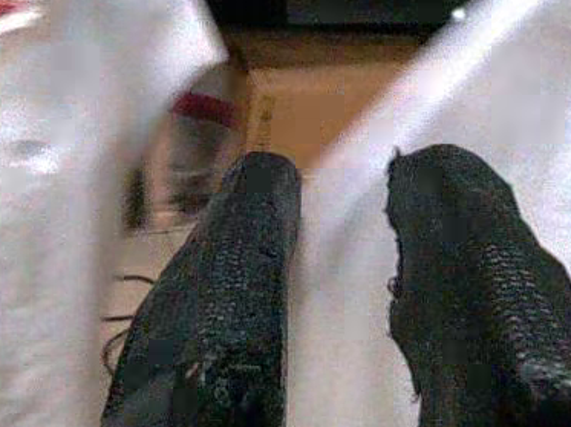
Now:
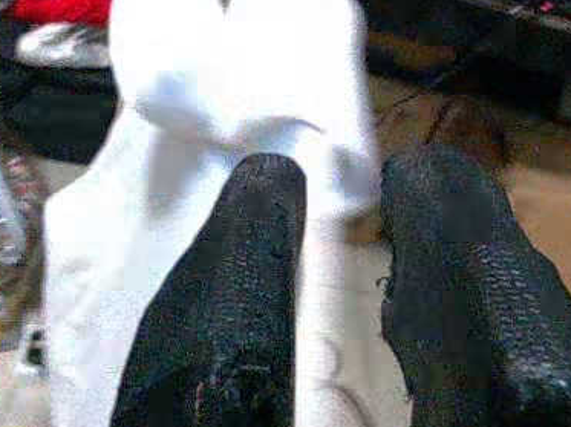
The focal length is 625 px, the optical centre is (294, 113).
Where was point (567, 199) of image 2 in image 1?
[295, 83]
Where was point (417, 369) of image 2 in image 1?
on the gripper
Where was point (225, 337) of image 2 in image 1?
on the gripper
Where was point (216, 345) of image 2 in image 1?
on the gripper
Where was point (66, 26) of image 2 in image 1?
out of view
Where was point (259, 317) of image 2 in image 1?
on the gripper
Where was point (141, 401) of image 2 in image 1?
on the gripper
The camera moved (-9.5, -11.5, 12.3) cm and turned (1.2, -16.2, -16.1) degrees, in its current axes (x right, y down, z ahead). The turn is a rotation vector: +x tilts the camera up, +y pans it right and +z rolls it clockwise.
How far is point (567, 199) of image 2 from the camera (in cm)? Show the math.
Same point in image 1: (295, 83)
Lens distortion: small
With the camera's turn undone = (295, 83) rotated by (-1.2, 16.2, 16.1) degrees = (481, 122)
Shift in x = 481 − 567 = -86 px
Pixels from centre = 481 − 294 = 187 px
Depth = (focal length × move right − pixels from centre × move ahead) / shift = (625 × (-9.5) − 187 × 12.3) / (-86) = (-5937.5 − 2300.1) / (-86) = -8237.6 / (-86) = 95.8 cm
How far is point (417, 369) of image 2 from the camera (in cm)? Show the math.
Same point in image 1: it moves with the camera, so can't triangulate
Depth ≈ 8.0 cm
